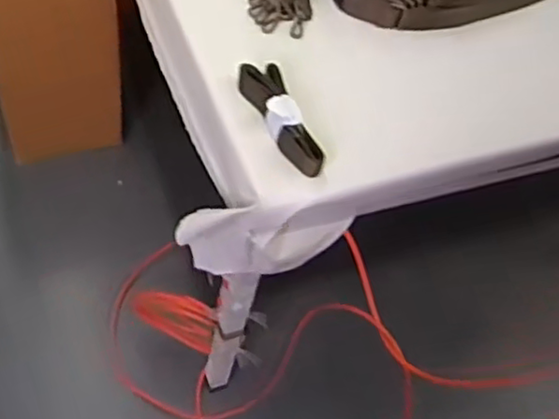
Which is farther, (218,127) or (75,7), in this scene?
(75,7)

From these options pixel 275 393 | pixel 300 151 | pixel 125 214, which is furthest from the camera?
pixel 125 214

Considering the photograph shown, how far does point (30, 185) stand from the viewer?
1786mm

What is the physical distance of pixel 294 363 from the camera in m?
1.390

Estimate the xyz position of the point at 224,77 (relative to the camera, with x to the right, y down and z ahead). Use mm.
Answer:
(-81, -195, 975)

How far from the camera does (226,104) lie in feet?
3.130

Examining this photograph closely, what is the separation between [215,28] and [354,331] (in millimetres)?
663

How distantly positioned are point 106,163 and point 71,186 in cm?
11.7

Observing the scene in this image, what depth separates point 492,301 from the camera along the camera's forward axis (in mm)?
2126

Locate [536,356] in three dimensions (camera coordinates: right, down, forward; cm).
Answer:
(80.6, 46.2, 212.6)

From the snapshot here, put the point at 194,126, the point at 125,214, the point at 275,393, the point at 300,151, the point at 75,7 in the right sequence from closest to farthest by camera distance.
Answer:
the point at 300,151
the point at 194,126
the point at 275,393
the point at 75,7
the point at 125,214

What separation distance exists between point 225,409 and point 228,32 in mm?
866

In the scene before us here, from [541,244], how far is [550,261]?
2.39 inches

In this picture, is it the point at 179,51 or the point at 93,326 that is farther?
the point at 93,326

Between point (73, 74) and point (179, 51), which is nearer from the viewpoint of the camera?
point (179, 51)

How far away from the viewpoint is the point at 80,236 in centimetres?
182.5

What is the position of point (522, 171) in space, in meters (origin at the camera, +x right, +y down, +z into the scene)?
(0.436, -0.068, 1.215)

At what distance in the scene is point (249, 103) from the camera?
0.953 m

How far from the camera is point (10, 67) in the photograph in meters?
1.618

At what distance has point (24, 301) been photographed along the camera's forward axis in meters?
1.626

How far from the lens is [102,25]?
1601 mm

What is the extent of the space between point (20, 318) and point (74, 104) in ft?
1.868

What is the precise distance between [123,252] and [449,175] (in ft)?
3.254
